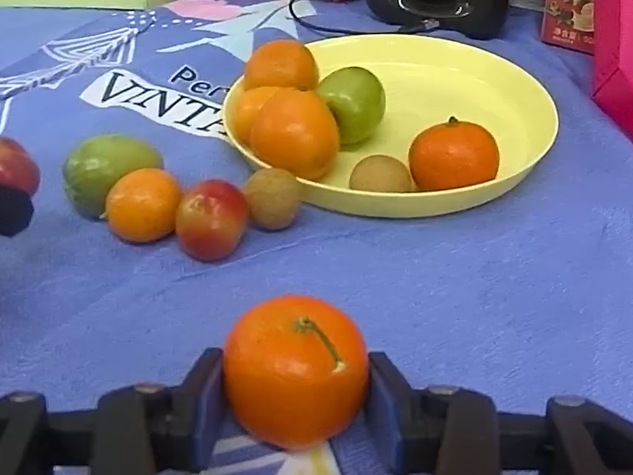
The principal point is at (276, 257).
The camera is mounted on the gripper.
quick one: x, y, z of the red apple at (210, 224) from the camera in centimetres? axes x right, y down, z forward. (-3.1, 0.0, 22.2)
